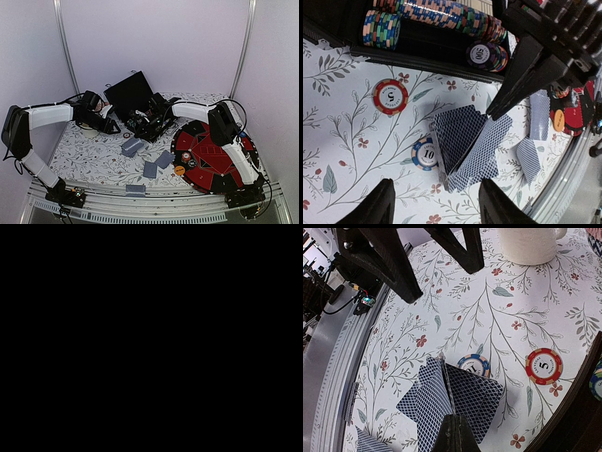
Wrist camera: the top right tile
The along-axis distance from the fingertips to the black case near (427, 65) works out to 12 cm.
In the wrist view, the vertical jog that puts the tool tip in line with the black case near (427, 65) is 4 cm up.
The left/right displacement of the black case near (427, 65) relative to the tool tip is 1 cm left.
